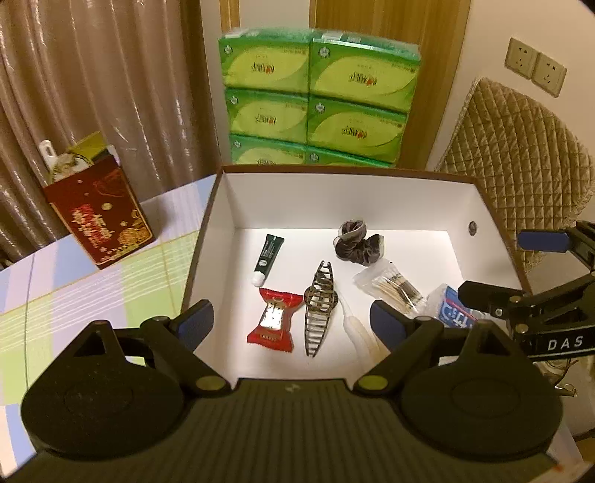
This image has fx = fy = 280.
Q1. Distance from the dark red gift bag at x=100, y=215 to the brown openwork oval hair clip at x=319, y=304? Reply in plain English.
A1. That's roughly 0.290 m.

Q2. From the camera's point of view, is pixel x=404, y=345 or the red foil-wrapped candy at x=273, y=320 farther away? Reply in plain English.
A2. That's the red foil-wrapped candy at x=273, y=320.

Q3. Tell me how far into the scene the dark grey velvet scrunchie at x=358, y=241 sits, measured from the camera. Reply in plain English.
A3. Approximately 0.341 m.

